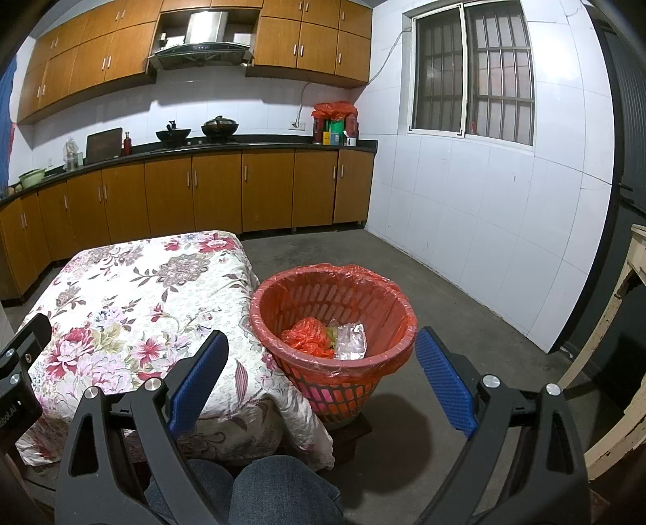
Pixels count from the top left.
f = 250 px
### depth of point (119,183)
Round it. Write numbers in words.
four feet

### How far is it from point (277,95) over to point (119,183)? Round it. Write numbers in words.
five feet

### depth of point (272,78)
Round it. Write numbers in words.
six feet

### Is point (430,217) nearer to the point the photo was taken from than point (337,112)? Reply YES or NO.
YES

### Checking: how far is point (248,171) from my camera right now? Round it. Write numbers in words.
six feet

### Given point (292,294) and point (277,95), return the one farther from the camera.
point (277,95)

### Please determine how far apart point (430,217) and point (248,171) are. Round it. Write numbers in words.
four feet

